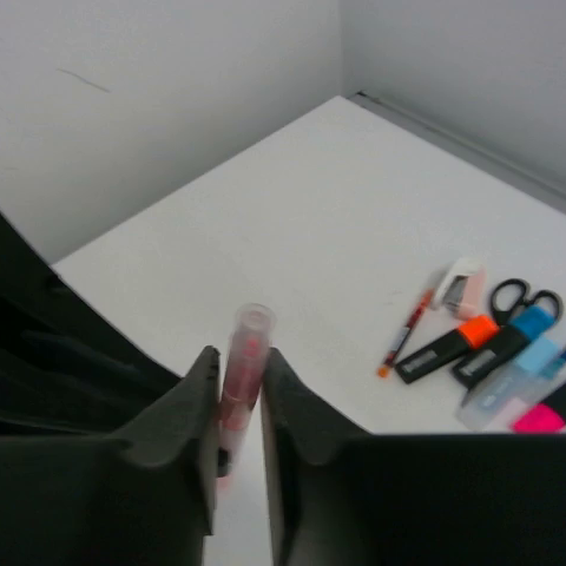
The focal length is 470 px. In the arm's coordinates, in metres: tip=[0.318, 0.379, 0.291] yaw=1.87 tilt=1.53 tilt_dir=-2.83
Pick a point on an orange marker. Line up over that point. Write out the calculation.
Orange marker: at (426, 297)
Going straight down, the gripper lands at: (313, 544)
Gap right in the image: about 0.141 m
Gap up in the image: about 0.224 m
Image right, in the arm's axes = (cos(yaw), sin(yaw)) = (cos(1.87), sin(1.87)) = (-0.295, 0.956)
Image up, in the arm's axes = (-sin(yaw), cos(yaw)) = (-0.956, -0.295)
Move = gap right * image right + gap up * image up = 0.141 * (-0.295, 0.956) + 0.224 * (-0.956, -0.295) = (-0.256, 0.069) m
Target = tip + move = (0.318, 0.379) + (-0.256, 0.069) = (0.062, 0.448) m
Distance to move = sqrt((-0.256)^2 + 0.069^2) = 0.265 m
Lined up before the move (within 0.02 m)? 0.265 >= 0.02, so no
